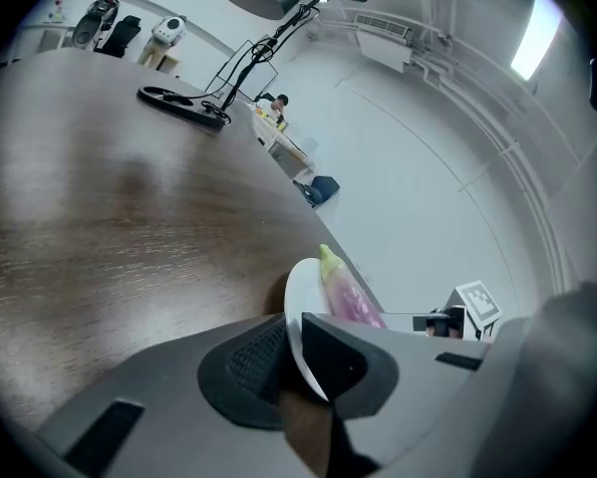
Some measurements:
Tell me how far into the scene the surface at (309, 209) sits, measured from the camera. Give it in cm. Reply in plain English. The surface at (309, 209) has a depth from the camera of 37.4 centimetres.
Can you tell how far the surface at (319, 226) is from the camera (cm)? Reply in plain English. Along the camera's viewing axis, the surface at (319, 226) is 34.9 centimetres out.
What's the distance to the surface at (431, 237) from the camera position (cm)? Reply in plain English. From the lens, the surface at (431, 237) is about 157.3 centimetres away.
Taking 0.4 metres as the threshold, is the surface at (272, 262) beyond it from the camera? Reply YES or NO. NO
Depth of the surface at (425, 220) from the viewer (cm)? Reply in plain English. The surface at (425, 220) has a depth from the camera of 159.7 centimetres.
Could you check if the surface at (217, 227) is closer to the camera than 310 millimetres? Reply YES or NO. YES
